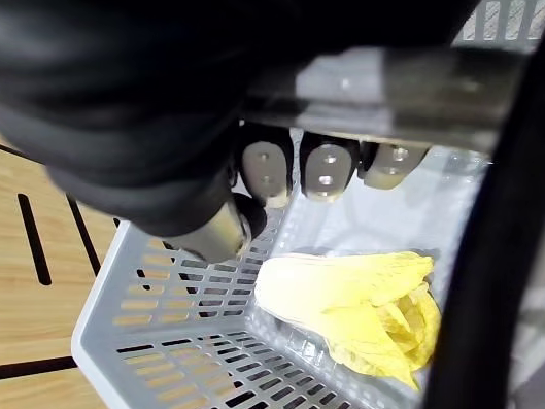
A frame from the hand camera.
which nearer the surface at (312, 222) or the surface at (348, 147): surface at (348, 147)
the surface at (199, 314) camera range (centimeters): 30.9
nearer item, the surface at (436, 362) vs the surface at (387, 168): surface at (436, 362)
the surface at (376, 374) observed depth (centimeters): 26.7
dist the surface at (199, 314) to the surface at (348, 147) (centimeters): 27.2
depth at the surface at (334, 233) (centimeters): 32.5
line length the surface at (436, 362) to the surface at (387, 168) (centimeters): 5.3
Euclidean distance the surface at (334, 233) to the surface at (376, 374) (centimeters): 13.3
